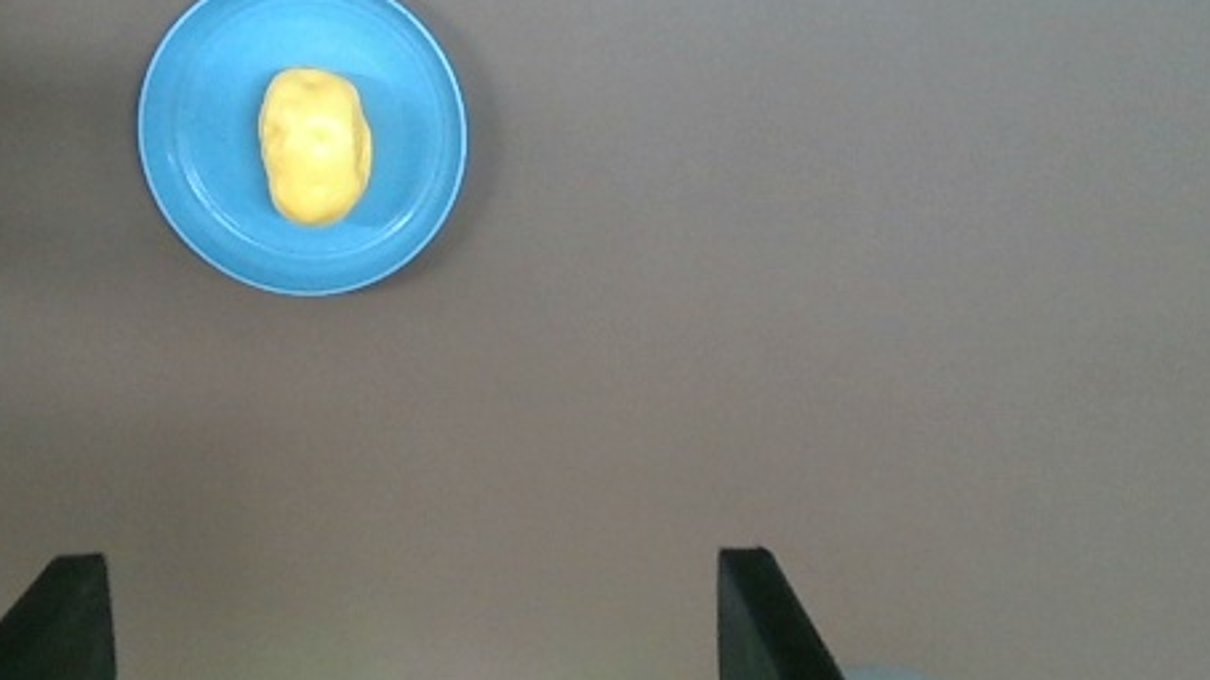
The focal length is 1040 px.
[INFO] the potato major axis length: 9.2 cm
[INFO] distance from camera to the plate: 64.4 cm
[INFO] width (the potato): 6.3 cm
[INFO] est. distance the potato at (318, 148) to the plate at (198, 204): 10.7 cm
